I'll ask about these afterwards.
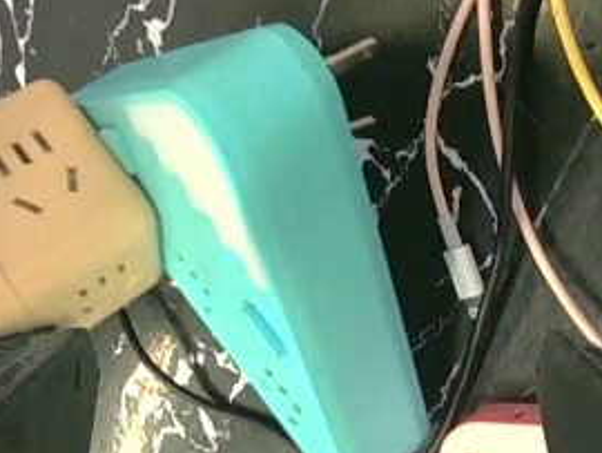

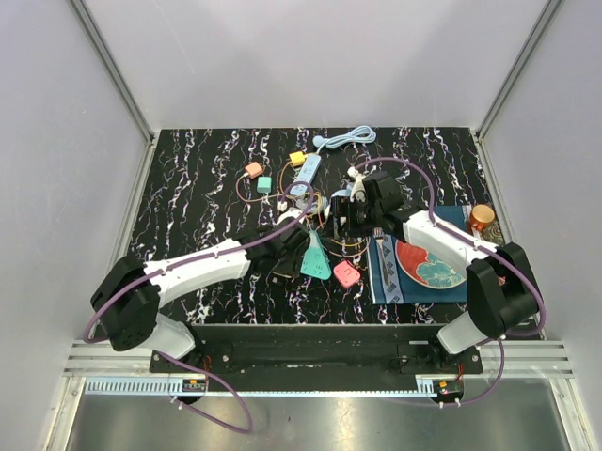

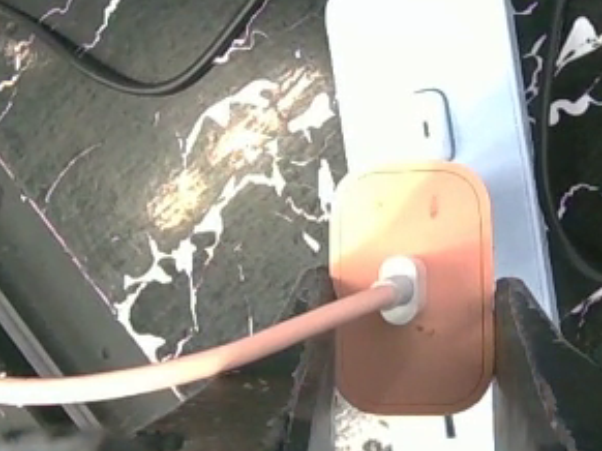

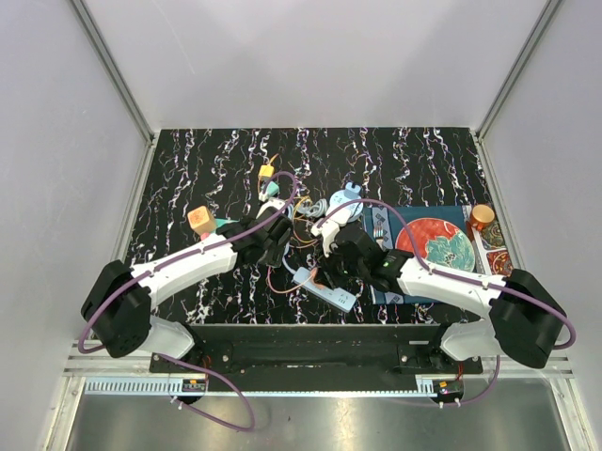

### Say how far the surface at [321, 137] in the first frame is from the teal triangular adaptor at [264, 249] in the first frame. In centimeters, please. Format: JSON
{"estimate_cm": 2.8}

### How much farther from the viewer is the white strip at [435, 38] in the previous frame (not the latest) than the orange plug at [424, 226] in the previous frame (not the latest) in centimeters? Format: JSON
{"estimate_cm": 5.1}

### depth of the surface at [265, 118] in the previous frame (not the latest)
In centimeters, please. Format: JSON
{"estimate_cm": 23.4}

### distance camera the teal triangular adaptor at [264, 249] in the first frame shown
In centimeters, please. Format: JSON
{"estimate_cm": 19.5}

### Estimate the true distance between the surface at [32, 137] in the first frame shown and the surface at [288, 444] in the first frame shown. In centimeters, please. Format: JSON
{"estimate_cm": 13.2}

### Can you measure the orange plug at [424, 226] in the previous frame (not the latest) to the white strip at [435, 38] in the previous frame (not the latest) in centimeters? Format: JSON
{"estimate_cm": 6.8}

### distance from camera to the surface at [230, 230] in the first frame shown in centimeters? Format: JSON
{"estimate_cm": 20.2}

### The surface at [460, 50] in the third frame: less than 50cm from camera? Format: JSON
{"estimate": true}

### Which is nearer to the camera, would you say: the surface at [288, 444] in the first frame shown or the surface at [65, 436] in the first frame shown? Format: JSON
{"estimate": "surface at [65, 436] in the first frame shown"}

